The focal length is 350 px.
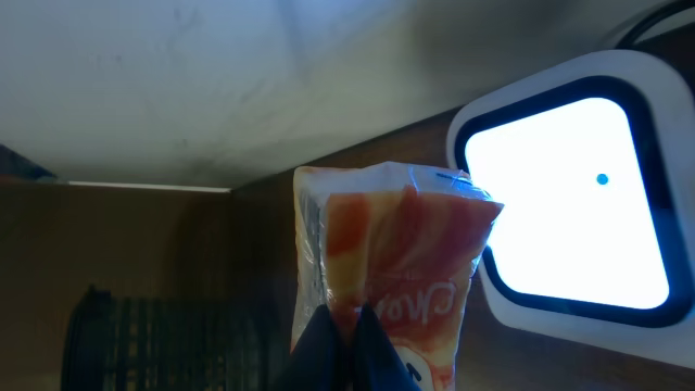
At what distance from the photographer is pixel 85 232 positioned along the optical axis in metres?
0.699

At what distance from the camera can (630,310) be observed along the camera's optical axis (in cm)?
11.7

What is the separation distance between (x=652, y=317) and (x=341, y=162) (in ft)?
1.118

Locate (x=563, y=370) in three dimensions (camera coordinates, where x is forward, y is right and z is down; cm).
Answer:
(19.7, 12.3, 10.0)

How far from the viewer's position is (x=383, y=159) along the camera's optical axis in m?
0.354

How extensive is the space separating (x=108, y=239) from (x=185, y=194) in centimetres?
18.1

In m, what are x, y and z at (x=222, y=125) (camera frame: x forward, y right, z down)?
(0.344, -0.120, -0.067)

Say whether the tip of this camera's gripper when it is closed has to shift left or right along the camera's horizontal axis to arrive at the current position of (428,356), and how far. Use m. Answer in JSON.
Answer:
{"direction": "right", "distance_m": 0.024}

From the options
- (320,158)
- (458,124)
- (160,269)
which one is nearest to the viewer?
(458,124)

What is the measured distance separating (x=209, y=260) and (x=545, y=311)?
814mm

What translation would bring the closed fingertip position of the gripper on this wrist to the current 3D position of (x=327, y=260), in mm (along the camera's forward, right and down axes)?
(-16, -4, -20)

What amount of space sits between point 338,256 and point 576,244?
0.100 m

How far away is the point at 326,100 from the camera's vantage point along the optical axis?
27.6 centimetres

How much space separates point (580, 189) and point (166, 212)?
84.2cm

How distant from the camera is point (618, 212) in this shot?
11.5 centimetres

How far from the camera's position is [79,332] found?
41.7 cm

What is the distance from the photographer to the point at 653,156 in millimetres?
106

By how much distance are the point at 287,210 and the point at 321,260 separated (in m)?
0.500

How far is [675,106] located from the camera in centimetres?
10.0

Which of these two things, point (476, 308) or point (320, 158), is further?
point (320, 158)

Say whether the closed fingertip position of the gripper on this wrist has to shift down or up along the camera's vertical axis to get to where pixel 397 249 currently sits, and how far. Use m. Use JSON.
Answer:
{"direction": "up", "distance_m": 0.022}

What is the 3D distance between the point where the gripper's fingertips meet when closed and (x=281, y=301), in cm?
50.6

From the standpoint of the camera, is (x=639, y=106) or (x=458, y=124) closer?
(x=639, y=106)

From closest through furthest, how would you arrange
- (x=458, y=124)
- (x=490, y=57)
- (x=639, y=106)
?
(x=639, y=106) < (x=458, y=124) < (x=490, y=57)

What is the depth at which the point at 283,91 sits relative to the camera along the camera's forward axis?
0.259 m

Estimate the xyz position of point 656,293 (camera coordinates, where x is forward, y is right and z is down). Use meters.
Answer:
(0.110, 0.099, 0.031)
